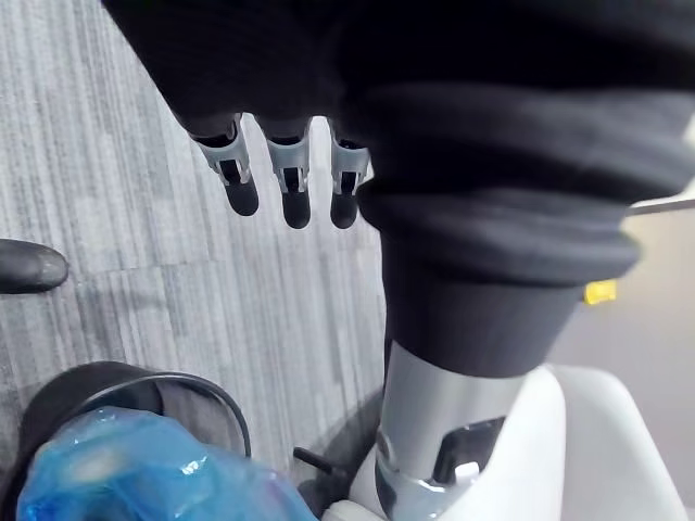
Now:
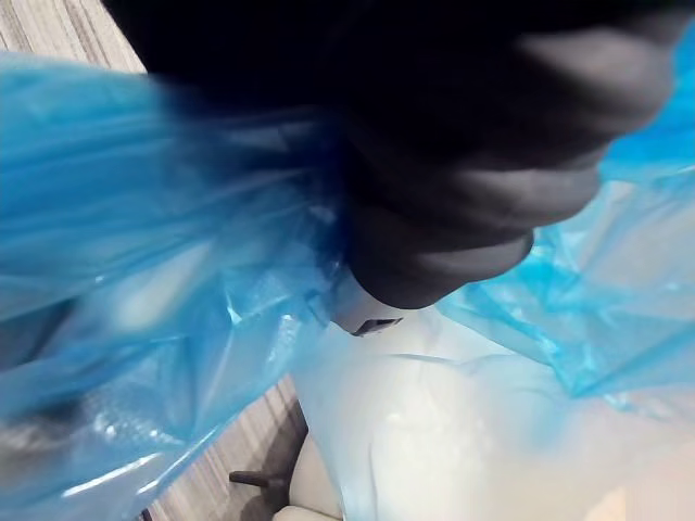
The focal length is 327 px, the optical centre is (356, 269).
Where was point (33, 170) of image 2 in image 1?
out of view
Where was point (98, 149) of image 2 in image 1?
out of view
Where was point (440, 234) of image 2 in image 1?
moved
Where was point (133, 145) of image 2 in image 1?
out of view
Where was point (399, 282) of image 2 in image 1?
moved
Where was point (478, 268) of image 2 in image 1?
moved
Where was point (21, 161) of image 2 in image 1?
out of view
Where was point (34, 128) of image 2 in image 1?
out of view
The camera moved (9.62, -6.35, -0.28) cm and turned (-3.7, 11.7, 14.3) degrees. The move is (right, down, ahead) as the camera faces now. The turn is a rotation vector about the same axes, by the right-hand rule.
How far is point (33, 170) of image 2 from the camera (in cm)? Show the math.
Match in image 1: out of view, so can't triangulate
Depth by eye ≈ 8.4 cm
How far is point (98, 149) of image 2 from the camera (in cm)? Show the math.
Match in image 1: out of view, so can't triangulate
Depth by eye ≈ 8.7 cm
